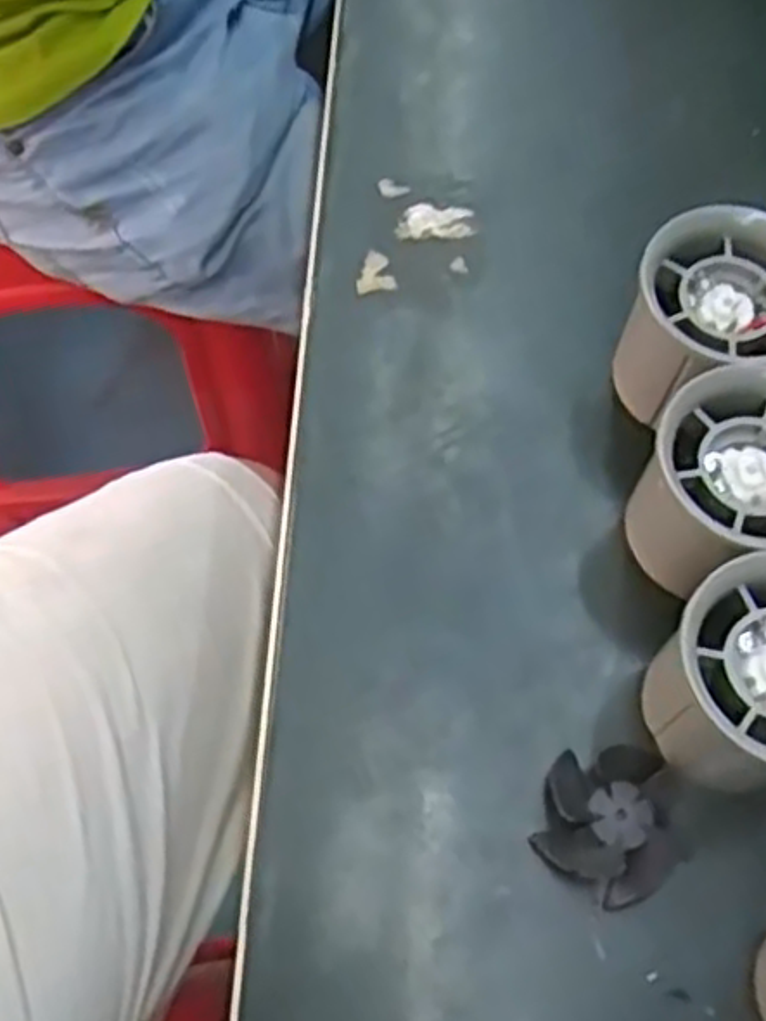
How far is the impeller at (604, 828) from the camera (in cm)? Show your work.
Edge pixels: (614, 745), (614, 912)
True size ≈ 4.6 cm
Size in the image = 912 − 745 = 167 px
Focal length ≈ 1060 px
Depth = focal length × true size / size in the image = 1060 × 4.6 / 167 = 29.2 cm
